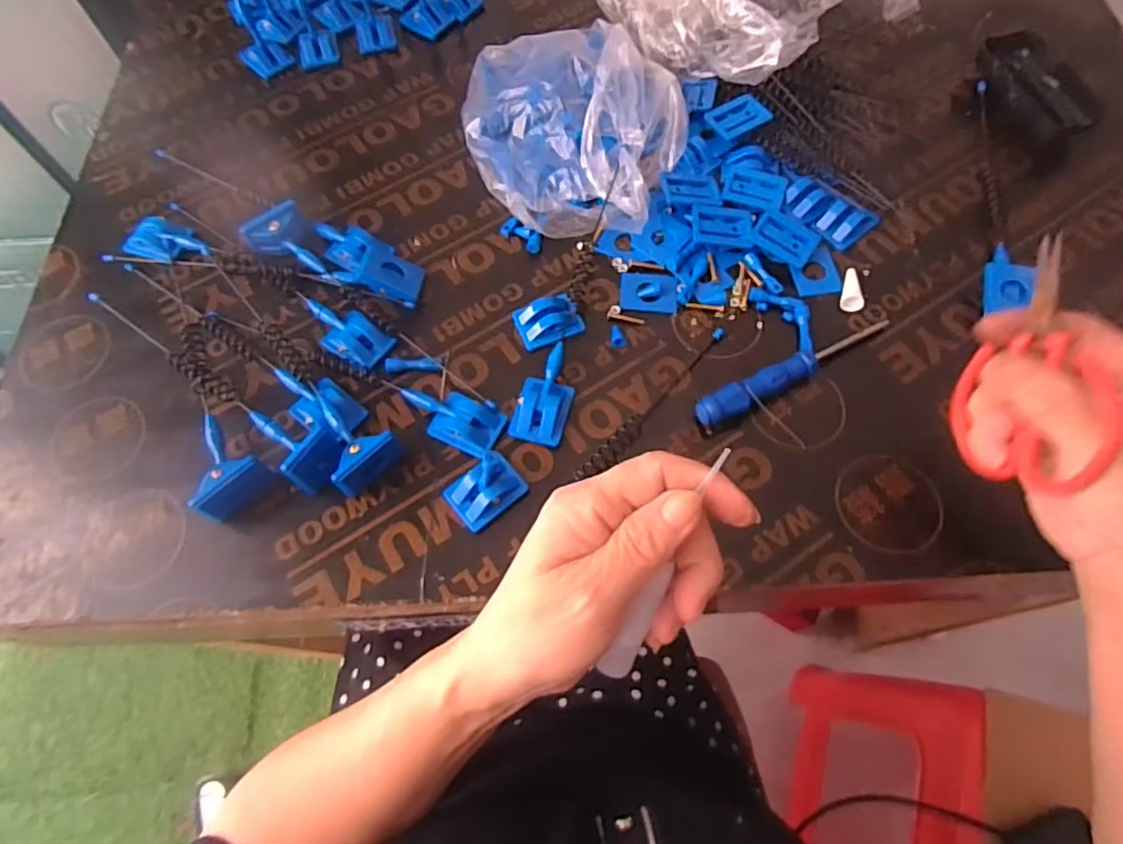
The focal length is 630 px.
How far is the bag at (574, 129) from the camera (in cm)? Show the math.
Edge pixels: (462, 129), (688, 129)
True size parallel to the image plane ~ 17.7 cm
Apparent size = 688 - 462 = 226 px
Distance = focal length * true size / apparent size = 630 * 17.7 / 226 = 49.3 cm
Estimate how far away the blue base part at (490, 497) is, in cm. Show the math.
Edge pixels: (457, 516), (514, 468)
True size parallel to the image plane ~ 4.7 cm
Apparent size = sqrt((514 - 457)**2 + (516 - 468)**2) = 75 px
Distance = focal length * true size / apparent size = 630 * 4.7 / 75 = 39.5 cm
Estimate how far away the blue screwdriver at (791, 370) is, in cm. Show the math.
Edge pixels: (698, 425), (886, 319)
True size parallel to the image plane ~ 14.1 cm
Apparent size = sqrt((886 - 698)**2 + (425 - 319)**2) = 216 px
Distance = focal length * true size / apparent size = 630 * 14.1 / 216 = 41.1 cm
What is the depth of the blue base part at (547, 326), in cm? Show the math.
Edge pixels: (516, 332), (577, 306)
True size parallel to the image plane ~ 4.6 cm
Apparent size = sqrt((577 - 516)**2 + (332 - 306)**2) = 66 px
Distance = focal length * true size / apparent size = 630 * 4.6 / 66 = 43.9 cm
